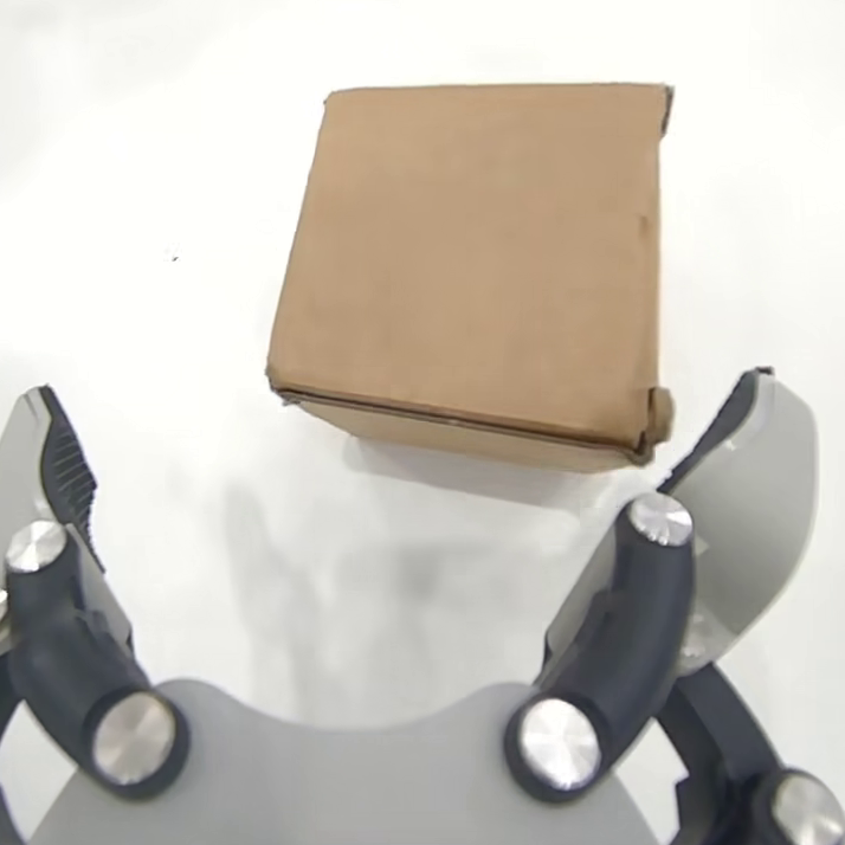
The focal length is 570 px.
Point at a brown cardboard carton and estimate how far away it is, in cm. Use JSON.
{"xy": [471, 290], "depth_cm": 12.2}
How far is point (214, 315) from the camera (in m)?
0.229
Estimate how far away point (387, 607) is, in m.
0.184
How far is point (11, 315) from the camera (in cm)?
25.4
